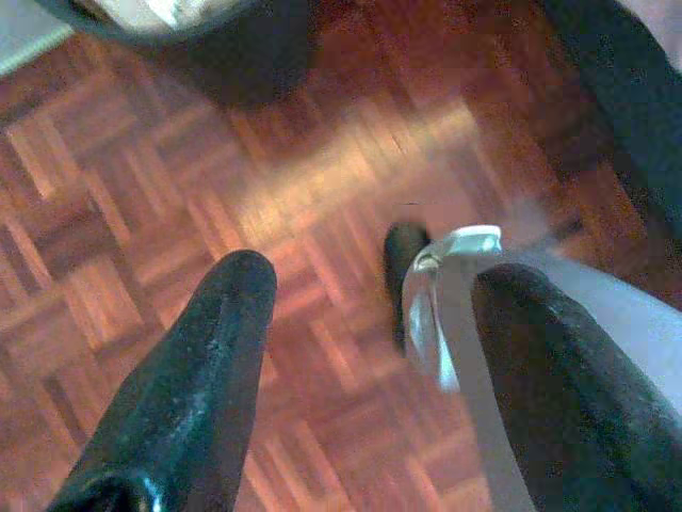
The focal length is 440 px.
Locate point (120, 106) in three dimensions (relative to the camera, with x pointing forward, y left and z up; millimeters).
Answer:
(659, 340, 227)

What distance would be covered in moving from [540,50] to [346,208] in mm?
358

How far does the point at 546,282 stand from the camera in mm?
86

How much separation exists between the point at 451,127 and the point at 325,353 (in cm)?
38.1

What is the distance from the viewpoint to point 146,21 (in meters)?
0.475

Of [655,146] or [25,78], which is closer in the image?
[655,146]

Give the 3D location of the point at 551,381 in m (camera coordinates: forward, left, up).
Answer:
(0.069, -0.034, -0.020)

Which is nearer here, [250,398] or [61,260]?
[250,398]

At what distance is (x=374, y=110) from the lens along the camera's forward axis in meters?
0.631

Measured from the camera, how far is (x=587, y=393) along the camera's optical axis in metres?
0.061

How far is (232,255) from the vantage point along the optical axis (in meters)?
0.097

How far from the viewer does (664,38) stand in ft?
1.166

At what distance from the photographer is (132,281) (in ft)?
2.184

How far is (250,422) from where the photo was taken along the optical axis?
79 millimetres

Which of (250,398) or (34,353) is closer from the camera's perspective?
(250,398)

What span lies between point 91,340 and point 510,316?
73.5cm

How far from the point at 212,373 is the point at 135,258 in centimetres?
67.5
